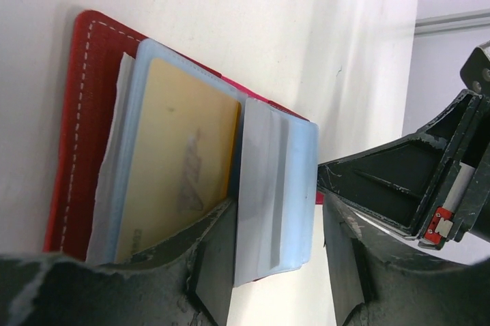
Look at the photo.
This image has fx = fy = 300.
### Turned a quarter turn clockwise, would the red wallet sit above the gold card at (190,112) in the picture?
yes

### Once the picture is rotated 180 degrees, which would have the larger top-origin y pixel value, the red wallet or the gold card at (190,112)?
the red wallet

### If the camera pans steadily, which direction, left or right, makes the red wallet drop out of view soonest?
right

